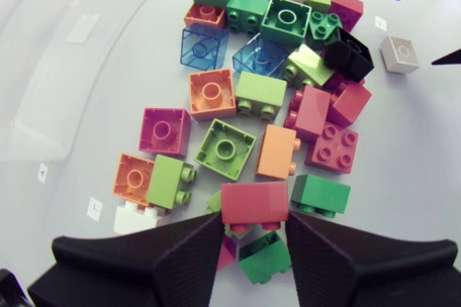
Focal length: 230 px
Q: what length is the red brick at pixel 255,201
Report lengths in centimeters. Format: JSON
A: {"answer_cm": 3.1}
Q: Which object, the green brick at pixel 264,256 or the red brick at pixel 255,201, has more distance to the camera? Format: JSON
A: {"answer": "green brick"}
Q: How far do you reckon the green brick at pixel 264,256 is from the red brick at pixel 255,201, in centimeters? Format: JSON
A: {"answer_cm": 5.3}
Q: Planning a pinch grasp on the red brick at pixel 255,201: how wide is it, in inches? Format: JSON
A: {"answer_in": 0.7}
